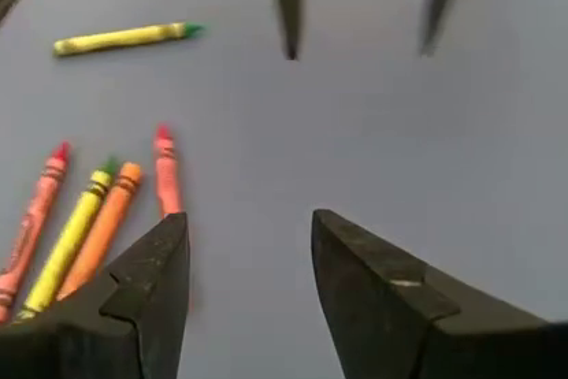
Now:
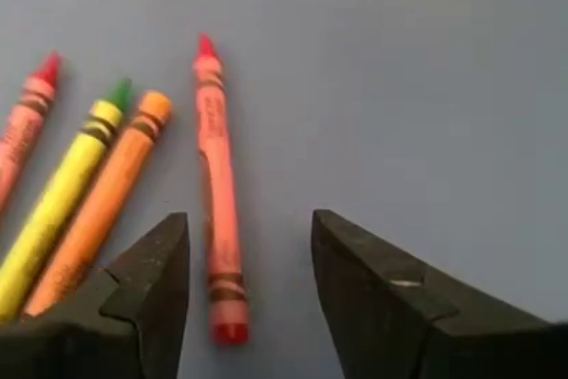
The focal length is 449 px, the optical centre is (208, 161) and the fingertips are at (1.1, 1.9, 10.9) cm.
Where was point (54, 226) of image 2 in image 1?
[71, 250]
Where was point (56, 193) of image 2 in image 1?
[72, 229]
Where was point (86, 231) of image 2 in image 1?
[92, 253]
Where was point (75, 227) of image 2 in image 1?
[85, 251]
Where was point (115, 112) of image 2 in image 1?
[106, 177]
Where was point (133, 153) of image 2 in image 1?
[119, 203]
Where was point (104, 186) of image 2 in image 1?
[102, 224]
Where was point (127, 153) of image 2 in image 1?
[115, 203]
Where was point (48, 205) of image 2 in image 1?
[67, 237]
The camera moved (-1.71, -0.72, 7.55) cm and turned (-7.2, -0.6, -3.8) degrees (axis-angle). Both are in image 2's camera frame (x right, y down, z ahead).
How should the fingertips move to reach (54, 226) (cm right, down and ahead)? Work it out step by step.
Same point in image 1: (71, 250)
Lens distortion: small
Corrected for the turn = (71, 250) rotated by (7.2, 0.6, 3.8) degrees = (75, 183)
Shift in y = 183 - 226 = -43 px
Pixels from centre = 183 - 161 = 22 px
Depth = (focal length × move down - pixels from centre × move ahead) / shift = (449 × (-0.72) - 22 × 7.55) / (-43) = (-323.28 - 166.1) / (-43) = -489.38 / (-43) = 11.4 cm
Right of the camera = (x - centre x) × depth / focal length = (54 - 208) × 11.4 / 449 = -3.9 cm
Down from the camera = (y - centre y) × depth / focal length = (226 - 161) × 11.4 / 449 = 1.7 cm
Offset = (right, down, depth) - fingertips = (-3.9, 1.7, 11.4) - (1.1, 1.9, 10.9) = (-5.0, -0.2, 0.5) cm
Between the fingers? maybe
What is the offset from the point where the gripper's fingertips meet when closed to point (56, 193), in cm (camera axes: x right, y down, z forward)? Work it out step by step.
Same point in image 1: (72, 229)
Lens distortion: small
Corrected for the turn = (72, 229) rotated by (7.2, 0.6, 3.8) degrees = (76, 163)
Shift in y = 163 - 193 = -30 px
Pixels from centre = 163 - 161 = 2 px
Depth = (focal length × move down - pixels from centre × move ahead) / shift = (449 × (-0.72) - 2 × 7.55) / (-30) = (-323.28 - 15.1) / (-30) = -338.38 / (-30) = 11.3 cm
Right of the camera = (x - centre x) × depth / focal length = (56 - 208) × 11.3 / 449 = -3.8 cm
Down from the camera = (y - centre y) × depth / focal length = (193 - 161) × 11.3 / 449 = 0.8 cm
Offset = (right, down, depth) - fingertips = (-3.8, 0.8, 11.3) - (1.1, 1.9, 10.9) = (-4.9, -1.1, 0.4) cm
Between the fingers? maybe
